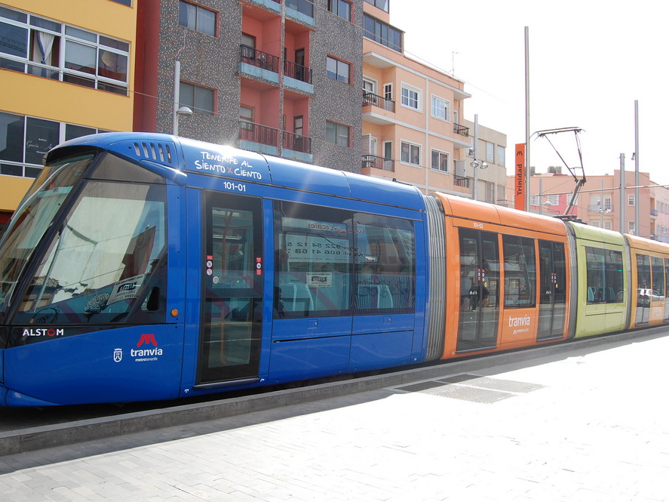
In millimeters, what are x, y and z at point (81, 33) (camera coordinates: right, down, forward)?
(-7940, -6828, 19550)

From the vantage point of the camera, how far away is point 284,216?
8.15 meters

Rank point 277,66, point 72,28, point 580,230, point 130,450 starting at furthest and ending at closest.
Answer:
point 277,66, point 72,28, point 580,230, point 130,450

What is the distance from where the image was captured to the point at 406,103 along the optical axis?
1380 inches

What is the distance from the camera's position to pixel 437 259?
1084 centimetres

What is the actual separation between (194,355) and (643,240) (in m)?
18.5

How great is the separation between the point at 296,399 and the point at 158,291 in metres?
2.27

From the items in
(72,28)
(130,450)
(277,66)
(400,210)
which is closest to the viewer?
(130,450)

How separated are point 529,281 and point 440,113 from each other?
26.0 meters

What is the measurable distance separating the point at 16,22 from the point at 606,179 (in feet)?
216

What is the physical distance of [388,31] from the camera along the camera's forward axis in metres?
35.8

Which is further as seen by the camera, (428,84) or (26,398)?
(428,84)

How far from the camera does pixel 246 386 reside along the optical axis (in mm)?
7669

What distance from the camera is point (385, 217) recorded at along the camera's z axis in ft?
32.2

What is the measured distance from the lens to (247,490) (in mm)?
4810

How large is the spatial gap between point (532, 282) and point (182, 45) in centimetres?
1580

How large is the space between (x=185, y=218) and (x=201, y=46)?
1808 centimetres

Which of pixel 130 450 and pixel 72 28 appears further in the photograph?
pixel 72 28

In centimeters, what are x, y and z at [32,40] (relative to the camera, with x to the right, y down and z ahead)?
(-900, -626, 1854)

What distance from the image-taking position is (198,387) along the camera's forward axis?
7.15m

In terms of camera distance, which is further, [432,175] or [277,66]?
[432,175]

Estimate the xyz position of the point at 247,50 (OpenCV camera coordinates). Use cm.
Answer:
(-360, -834, 2572)

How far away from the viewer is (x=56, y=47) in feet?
62.5
